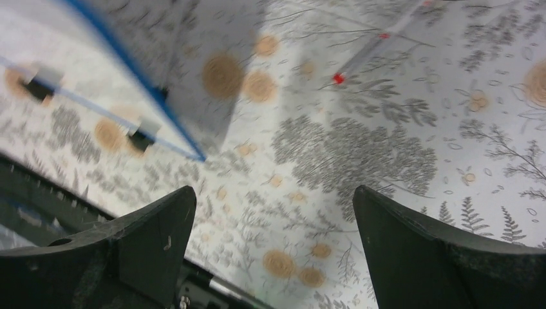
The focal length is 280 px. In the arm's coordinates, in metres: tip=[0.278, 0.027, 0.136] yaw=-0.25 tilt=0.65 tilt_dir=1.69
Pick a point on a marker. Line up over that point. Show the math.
Marker: at (380, 42)
Going straight down, the gripper lands at: (311, 139)
Gap right in the image ≈ 0.056 m
Gap up in the image ≈ 0.088 m
Image right, in the arm's axes = (cos(yaw), sin(yaw)) = (cos(-0.25), sin(-0.25)) = (0.969, -0.247)
Image up, in the arm's axes = (-sin(yaw), cos(yaw)) = (0.247, 0.969)
Move = gap right · image right + gap up · image up = 0.056 · (0.969, -0.247) + 0.088 · (0.247, 0.969) = (0.076, 0.071) m
Goal = tip + move = (0.278, 0.027) + (0.076, 0.071) = (0.354, 0.098) m
Length of the move = √(0.076² + 0.071²) = 0.104 m
Lined up already (within 0.02 m)? 0.104 ≥ 0.02, so no
